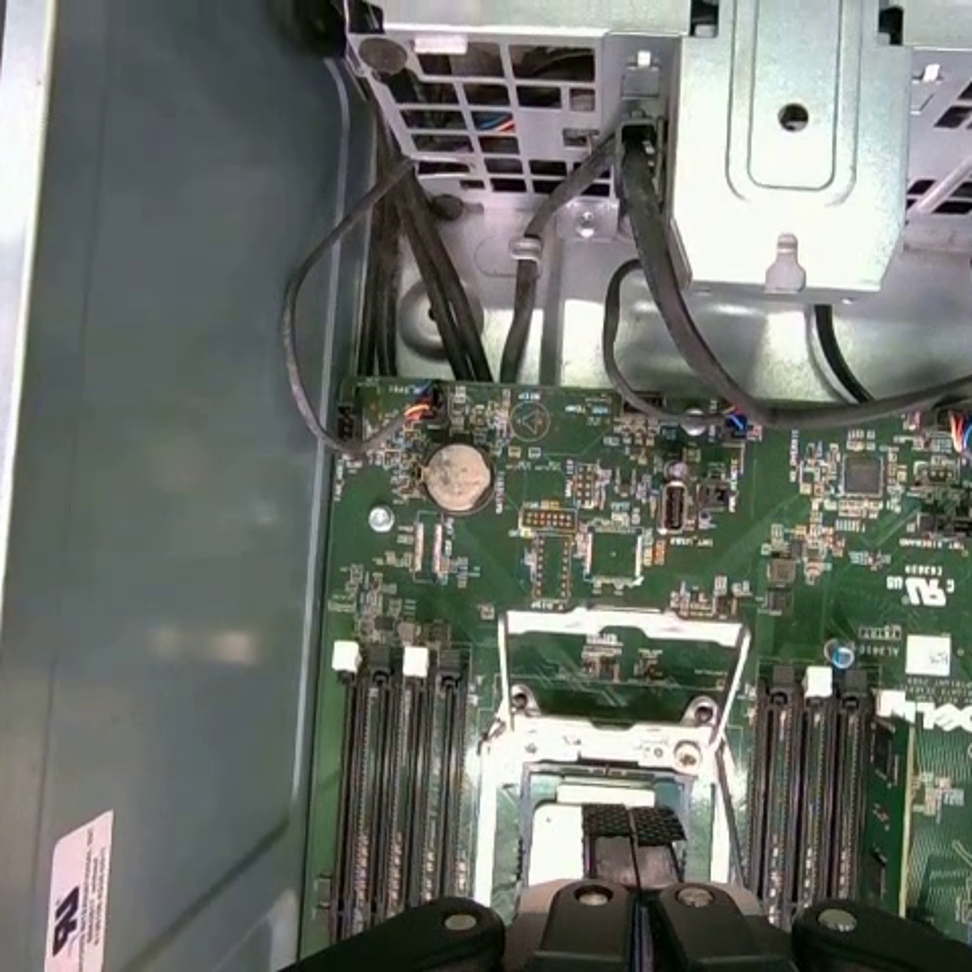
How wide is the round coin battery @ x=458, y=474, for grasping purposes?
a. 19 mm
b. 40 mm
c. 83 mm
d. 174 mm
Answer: a. 19 mm
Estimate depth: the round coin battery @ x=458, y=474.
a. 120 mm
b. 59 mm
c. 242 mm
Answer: c. 242 mm
